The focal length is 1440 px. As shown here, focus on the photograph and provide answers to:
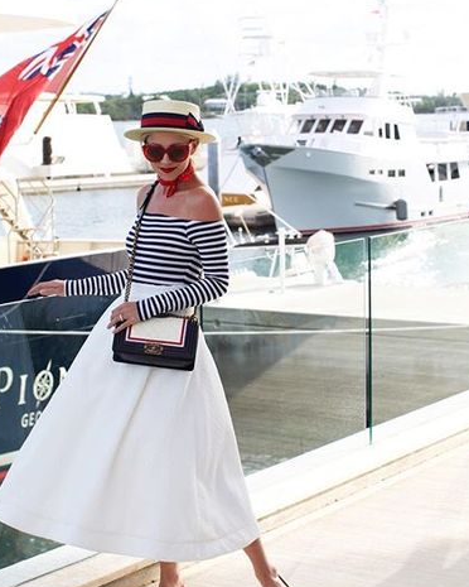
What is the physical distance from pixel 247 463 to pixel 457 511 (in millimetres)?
960

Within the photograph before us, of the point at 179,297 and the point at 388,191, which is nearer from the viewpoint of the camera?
the point at 179,297

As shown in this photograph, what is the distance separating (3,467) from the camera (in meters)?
5.45

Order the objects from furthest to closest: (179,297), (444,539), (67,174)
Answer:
(67,174)
(444,539)
(179,297)

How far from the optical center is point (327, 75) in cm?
5641

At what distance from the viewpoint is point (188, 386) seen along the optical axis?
15.2 feet

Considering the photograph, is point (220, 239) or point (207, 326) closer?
point (220, 239)

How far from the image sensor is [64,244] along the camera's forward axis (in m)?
17.9

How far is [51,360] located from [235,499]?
1353 mm

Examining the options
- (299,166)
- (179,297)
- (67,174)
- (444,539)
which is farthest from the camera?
(299,166)

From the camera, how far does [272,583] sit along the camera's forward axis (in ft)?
15.8

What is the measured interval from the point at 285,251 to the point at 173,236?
17.1 feet

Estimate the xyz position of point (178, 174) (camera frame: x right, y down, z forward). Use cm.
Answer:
(-18, -39, 467)

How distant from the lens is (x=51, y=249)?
16.8 metres

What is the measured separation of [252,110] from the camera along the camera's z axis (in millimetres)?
63458

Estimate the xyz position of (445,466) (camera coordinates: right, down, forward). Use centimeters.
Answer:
(100, 82, 687)

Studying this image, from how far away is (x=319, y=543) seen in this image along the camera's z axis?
5719 mm

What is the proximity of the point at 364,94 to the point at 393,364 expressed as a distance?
5025 cm

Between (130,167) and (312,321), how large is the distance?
8520 mm

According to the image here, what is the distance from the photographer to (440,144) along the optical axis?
59015 millimetres

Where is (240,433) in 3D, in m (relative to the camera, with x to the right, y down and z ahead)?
(0.03, 0.64, 6.61)

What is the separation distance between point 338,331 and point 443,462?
98cm

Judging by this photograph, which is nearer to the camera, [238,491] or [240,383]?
[238,491]
